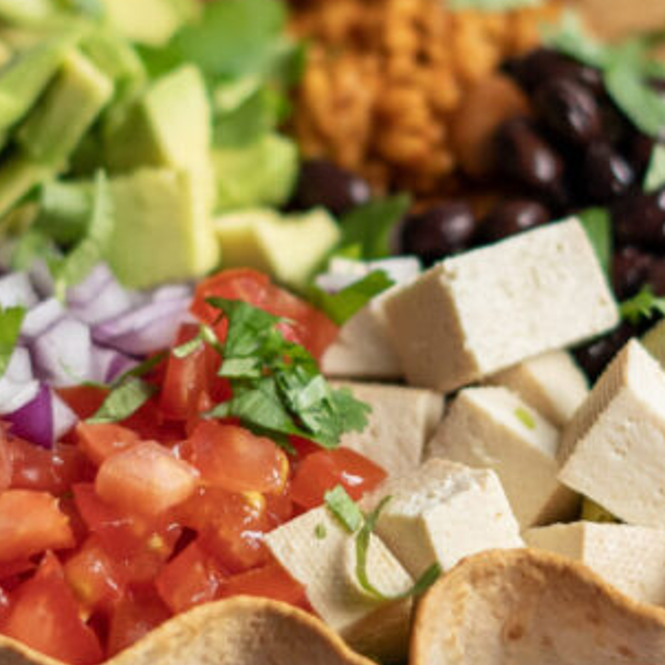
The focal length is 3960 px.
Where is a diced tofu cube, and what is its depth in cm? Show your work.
Pixel: (500, 304)
Edges: (395, 346), (600, 269)
Span in the image = √((600 - 395)² + (346 - 269)²) = 219 px
True span ≈ 3.0 cm
Depth = focal length · true span / span in the image = 3960 · 3.0 / 219 = 54.2 cm
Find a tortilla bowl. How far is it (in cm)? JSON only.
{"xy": [485, 606], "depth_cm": 50.1}
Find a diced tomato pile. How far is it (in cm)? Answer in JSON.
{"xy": [108, 505], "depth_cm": 51.3}
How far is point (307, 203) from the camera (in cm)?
58.1
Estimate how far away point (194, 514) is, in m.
0.512
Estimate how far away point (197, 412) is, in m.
0.525
